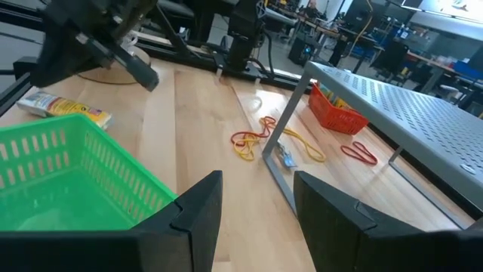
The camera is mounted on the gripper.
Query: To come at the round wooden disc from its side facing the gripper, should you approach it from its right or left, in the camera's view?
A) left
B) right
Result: B
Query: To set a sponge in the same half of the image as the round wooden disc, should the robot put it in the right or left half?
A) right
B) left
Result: B
